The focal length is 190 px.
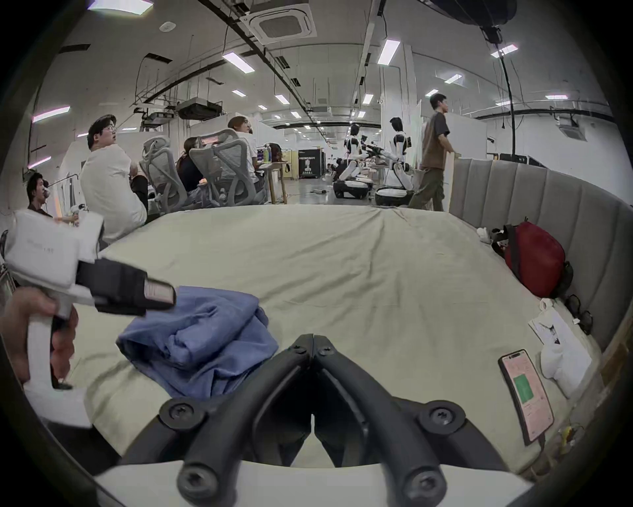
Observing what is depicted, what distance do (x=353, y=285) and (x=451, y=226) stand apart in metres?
0.660

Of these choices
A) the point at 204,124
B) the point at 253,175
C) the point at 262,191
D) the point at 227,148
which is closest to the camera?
the point at 227,148

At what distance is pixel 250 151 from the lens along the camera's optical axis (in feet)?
4.211

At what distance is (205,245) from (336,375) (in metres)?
0.621

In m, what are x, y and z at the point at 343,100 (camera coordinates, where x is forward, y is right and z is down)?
(5.829, 1.059, -6.138)

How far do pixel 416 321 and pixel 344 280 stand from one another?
0.165m

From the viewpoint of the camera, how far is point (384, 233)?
24.51 inches

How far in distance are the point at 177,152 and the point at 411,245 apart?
823.1cm

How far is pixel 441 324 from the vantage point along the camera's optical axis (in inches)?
10.11

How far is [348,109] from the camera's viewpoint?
593.8 centimetres

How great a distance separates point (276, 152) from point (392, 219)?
1.768 m

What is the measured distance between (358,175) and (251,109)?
5.681 m

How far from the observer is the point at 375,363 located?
0.211m

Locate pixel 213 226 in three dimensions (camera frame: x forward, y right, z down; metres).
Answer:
(0.734, -0.449, -0.117)

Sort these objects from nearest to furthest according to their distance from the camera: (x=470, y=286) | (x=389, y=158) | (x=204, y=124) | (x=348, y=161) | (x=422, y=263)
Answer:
1. (x=470, y=286)
2. (x=422, y=263)
3. (x=389, y=158)
4. (x=348, y=161)
5. (x=204, y=124)

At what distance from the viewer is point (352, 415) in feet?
0.162

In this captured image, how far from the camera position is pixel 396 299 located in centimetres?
32.5

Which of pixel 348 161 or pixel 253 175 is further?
pixel 348 161

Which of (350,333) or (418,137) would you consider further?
(418,137)

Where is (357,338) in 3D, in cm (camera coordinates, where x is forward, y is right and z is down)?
(25.2, 6.0, 12.4)

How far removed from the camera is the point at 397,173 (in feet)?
8.693

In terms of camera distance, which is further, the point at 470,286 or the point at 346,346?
the point at 470,286

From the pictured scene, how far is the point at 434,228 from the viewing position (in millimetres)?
679
